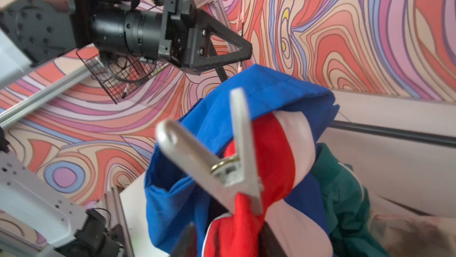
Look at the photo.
Along the tool axis, the teal jacket at (347,203) sits beyond the tool tip by 4.4 in.
To grasp the teal jacket at (347,203), the jaws have to slide right.
